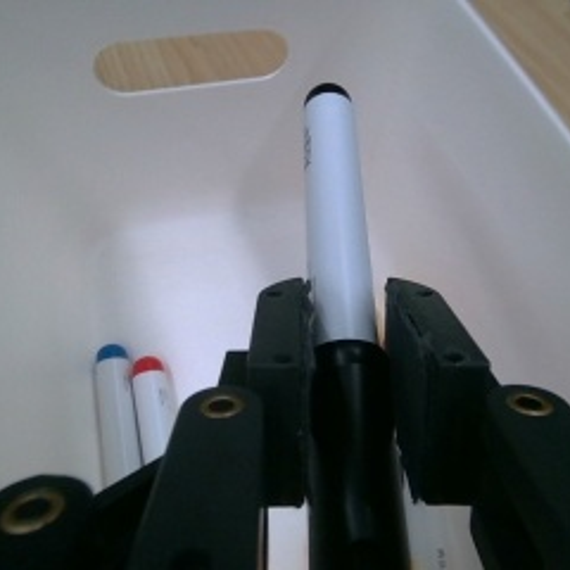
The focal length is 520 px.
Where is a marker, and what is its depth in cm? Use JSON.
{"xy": [112, 388], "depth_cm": 23.1}
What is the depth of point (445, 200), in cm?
21.9
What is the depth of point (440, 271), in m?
0.237
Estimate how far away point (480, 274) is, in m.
0.207
